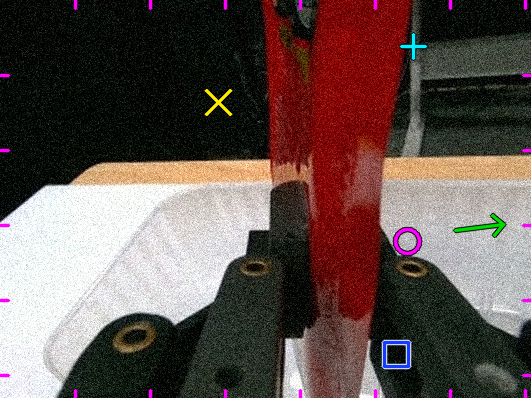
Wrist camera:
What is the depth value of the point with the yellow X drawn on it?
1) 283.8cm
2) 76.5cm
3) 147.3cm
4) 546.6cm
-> 3
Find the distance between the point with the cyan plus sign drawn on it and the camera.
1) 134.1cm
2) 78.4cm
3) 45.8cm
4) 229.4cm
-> 1
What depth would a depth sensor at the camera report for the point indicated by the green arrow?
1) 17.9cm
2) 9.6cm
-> 1
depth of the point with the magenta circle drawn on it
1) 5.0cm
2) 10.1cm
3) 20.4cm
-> 3
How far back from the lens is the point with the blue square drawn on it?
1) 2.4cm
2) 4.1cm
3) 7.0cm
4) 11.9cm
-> 3
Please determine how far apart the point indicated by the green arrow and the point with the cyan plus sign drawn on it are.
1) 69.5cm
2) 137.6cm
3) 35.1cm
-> 2
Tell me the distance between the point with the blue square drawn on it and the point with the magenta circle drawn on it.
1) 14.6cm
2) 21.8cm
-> 1
